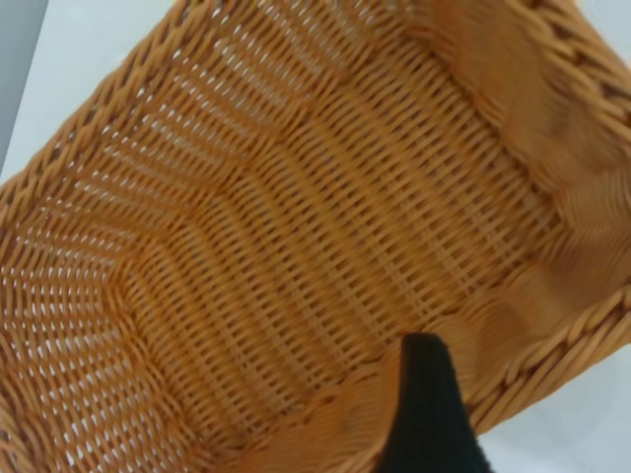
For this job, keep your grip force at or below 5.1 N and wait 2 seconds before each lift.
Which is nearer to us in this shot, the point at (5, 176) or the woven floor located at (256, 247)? The woven floor located at (256, 247)
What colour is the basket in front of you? Orange-brown
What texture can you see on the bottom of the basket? It has a ribbed, woven texture of interlaced strands.
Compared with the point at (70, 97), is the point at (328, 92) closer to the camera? Yes
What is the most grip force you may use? 5.1 N
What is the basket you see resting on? The basket is on a pale, plain surface.
